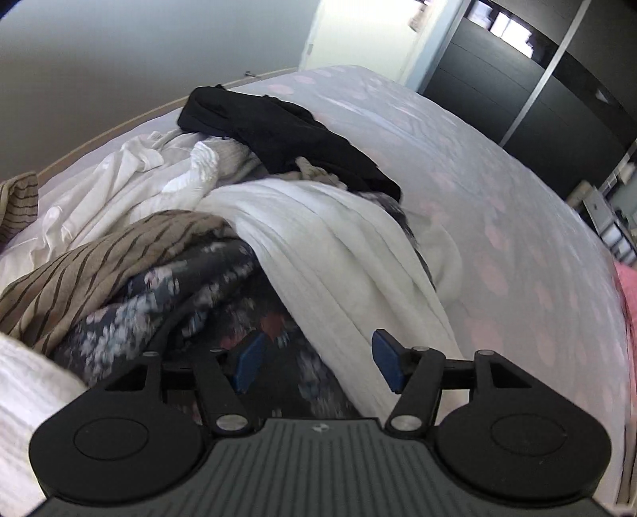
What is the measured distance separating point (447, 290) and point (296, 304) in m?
0.275

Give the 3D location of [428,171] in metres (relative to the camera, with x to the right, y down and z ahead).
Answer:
(0.264, -0.232, 0.652)

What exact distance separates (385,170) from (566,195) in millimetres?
2120

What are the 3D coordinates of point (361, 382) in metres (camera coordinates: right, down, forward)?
(0.028, 0.074, 0.183)

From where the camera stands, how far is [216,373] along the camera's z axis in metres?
0.084

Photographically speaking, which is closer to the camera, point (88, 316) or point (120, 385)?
point (120, 385)

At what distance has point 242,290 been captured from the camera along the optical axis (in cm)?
18.8

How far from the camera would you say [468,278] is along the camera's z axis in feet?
1.529

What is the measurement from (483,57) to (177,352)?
2343 millimetres

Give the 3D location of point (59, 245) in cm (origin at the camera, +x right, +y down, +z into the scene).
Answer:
(-22.6, -2.0, 19.0)

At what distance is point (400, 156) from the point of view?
0.652m

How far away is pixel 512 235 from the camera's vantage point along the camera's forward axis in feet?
2.038

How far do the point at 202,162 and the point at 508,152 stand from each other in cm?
227.1

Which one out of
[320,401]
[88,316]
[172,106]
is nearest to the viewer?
[88,316]

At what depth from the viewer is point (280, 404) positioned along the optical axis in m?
0.159

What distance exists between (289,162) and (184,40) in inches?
51.34

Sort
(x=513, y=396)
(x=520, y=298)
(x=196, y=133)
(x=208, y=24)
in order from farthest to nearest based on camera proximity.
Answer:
(x=208, y=24)
(x=520, y=298)
(x=196, y=133)
(x=513, y=396)

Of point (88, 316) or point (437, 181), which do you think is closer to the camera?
point (88, 316)

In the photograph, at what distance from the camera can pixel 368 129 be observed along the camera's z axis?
693 mm

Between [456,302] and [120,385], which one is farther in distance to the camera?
[456,302]

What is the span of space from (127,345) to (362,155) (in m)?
0.418

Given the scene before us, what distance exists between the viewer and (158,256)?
0.499ft

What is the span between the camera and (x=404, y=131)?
75.8cm
